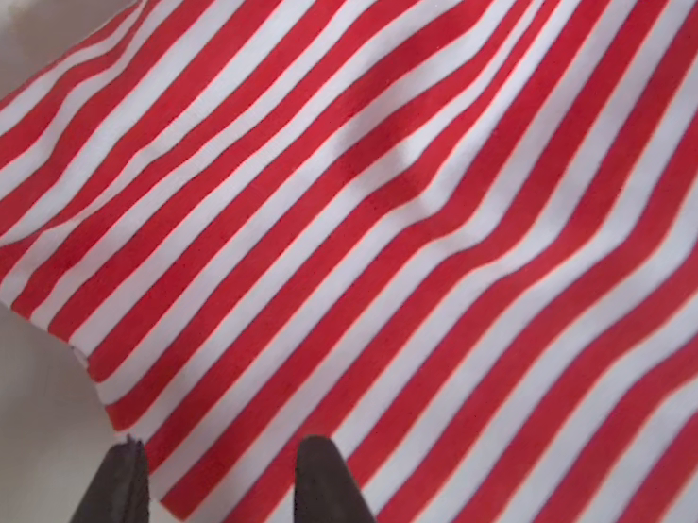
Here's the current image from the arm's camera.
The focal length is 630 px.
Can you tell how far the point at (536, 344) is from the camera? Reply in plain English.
Maybe 15.1 cm.
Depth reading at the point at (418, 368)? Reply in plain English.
Around 14.8 cm.
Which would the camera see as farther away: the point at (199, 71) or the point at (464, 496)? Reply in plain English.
The point at (464, 496) is the more distant one.
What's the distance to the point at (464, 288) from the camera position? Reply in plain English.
About 14.8 cm.
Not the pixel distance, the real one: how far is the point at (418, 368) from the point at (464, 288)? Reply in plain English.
About 1.9 cm, straight-line.
